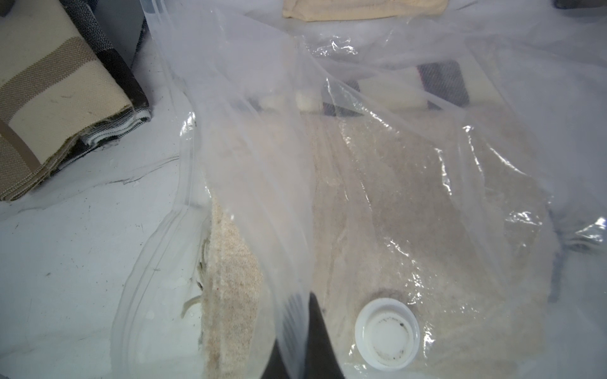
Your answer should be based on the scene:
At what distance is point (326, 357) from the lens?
0.06 m

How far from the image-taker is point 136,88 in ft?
1.02

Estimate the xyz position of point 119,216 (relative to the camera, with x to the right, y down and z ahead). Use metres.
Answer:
(-0.251, 0.038, 0.295)

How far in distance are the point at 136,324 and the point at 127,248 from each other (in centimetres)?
9.0

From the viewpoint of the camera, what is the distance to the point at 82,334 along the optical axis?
10.70 inches

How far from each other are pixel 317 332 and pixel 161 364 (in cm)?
29.4

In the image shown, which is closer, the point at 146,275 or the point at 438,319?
the point at 438,319

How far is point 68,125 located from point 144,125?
8.0 cm

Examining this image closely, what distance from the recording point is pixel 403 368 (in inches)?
7.27

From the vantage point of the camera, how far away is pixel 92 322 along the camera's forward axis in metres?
0.27

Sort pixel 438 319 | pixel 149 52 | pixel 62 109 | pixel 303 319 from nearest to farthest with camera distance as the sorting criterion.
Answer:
pixel 303 319 < pixel 438 319 < pixel 62 109 < pixel 149 52

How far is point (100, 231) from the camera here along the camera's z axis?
11.59 inches

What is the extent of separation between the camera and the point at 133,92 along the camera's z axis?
0.31 meters

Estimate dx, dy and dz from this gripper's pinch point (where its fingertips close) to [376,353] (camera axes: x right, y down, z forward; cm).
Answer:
(6.6, 8.4, 9.0)

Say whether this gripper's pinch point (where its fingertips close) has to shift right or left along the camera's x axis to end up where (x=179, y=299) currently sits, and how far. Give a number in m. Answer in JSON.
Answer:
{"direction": "left", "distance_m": 0.152}

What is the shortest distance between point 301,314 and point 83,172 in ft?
1.32

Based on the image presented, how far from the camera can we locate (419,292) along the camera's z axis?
0.600ft

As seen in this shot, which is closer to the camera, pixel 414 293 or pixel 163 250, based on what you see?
pixel 414 293

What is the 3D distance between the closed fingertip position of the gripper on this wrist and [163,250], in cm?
25.9

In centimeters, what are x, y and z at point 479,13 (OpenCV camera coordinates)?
(24.0, -21.8, 28.4)

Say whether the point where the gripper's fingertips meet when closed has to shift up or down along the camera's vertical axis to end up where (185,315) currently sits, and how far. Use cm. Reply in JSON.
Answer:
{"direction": "down", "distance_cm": 9.6}

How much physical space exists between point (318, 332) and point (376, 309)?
0.14 meters

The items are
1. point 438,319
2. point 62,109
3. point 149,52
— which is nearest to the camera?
point 438,319

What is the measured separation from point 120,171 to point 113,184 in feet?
0.06

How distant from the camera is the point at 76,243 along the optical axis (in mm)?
295

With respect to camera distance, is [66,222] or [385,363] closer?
[385,363]

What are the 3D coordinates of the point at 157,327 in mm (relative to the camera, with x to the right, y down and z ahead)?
(-175, 161, 262)
